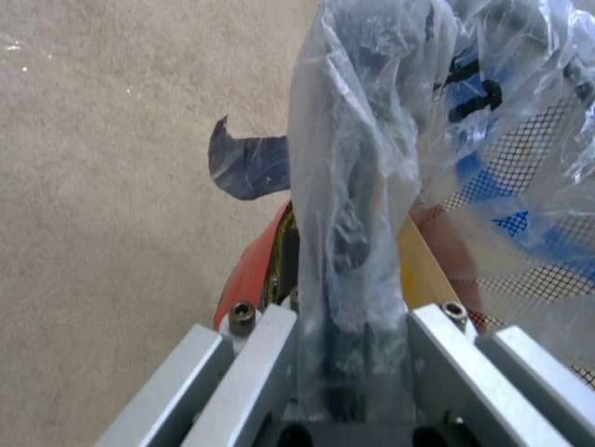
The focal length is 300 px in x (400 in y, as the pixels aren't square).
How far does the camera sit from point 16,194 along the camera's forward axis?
1.264ft

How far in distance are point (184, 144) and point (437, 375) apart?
0.523 metres

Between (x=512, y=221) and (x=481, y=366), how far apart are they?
151 mm

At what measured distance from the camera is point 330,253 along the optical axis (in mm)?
95

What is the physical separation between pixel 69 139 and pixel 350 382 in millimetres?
508

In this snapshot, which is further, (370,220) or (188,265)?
(188,265)

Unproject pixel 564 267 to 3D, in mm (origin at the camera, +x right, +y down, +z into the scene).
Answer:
(158, 21, 178)

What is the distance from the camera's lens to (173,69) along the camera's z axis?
0.576 meters

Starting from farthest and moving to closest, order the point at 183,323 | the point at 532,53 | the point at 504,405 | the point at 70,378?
the point at 183,323
the point at 70,378
the point at 532,53
the point at 504,405

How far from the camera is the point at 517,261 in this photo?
19.4cm

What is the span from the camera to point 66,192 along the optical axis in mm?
414

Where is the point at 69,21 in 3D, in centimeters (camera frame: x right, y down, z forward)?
(-38.0, -25.0, 50.3)

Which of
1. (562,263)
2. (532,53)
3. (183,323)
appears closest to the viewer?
(532,53)

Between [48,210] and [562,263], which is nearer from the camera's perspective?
[562,263]

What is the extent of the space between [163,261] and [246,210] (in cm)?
15.5

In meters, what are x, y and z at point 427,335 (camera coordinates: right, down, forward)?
(0.036, 0.024, 0.084)

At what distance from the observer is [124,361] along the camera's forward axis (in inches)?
14.98

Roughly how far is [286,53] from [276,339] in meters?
0.773

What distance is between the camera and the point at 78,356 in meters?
0.360

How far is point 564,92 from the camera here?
146 mm

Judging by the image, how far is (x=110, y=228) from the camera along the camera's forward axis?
425 millimetres

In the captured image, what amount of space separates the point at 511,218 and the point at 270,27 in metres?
0.727
